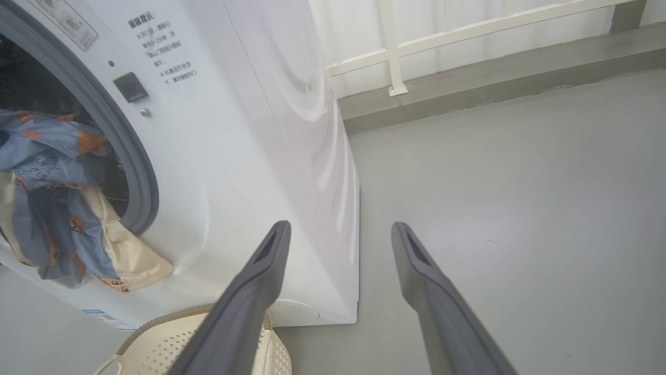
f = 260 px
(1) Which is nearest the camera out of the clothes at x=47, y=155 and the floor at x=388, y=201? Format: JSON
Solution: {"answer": "clothes"}
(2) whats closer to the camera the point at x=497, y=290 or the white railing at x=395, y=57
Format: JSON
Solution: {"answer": "point at x=497, y=290"}
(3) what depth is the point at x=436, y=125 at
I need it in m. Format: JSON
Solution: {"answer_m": 0.936}
